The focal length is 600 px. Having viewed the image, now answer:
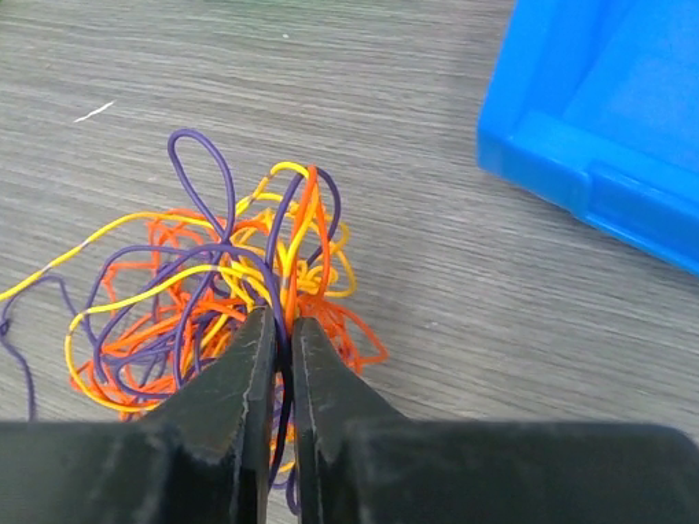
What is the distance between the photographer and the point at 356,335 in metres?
0.248

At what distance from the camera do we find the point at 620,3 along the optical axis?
0.245m

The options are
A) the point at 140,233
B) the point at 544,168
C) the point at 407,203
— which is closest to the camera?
the point at 544,168

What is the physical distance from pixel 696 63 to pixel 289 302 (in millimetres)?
215

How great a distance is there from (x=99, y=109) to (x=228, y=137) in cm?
8.4

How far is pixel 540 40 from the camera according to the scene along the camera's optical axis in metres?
0.179

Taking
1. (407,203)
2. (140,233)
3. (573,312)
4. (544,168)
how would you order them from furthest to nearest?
1. (140,233)
2. (407,203)
3. (573,312)
4. (544,168)

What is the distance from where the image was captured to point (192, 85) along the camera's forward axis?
0.307 metres

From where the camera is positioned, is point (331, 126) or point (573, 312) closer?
point (573, 312)

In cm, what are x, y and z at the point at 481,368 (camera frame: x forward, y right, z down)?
(23.5, 5.0, 4.1)

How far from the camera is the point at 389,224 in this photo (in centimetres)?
26.1

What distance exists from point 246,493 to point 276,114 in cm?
24.1

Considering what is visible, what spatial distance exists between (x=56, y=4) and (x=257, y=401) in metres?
0.357

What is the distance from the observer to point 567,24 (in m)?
0.192

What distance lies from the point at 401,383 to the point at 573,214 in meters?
0.091

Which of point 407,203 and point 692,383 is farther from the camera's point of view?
point 407,203

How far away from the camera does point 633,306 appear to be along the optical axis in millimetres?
232

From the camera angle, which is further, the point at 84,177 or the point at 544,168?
the point at 84,177

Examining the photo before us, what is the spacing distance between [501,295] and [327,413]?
0.560 feet

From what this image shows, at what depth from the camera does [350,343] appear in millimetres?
237

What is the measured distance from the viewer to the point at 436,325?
243 millimetres

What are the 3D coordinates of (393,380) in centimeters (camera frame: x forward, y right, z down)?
(24.0, 1.7, 4.7)

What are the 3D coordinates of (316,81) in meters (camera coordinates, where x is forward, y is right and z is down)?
(0.292, -0.017, -0.089)
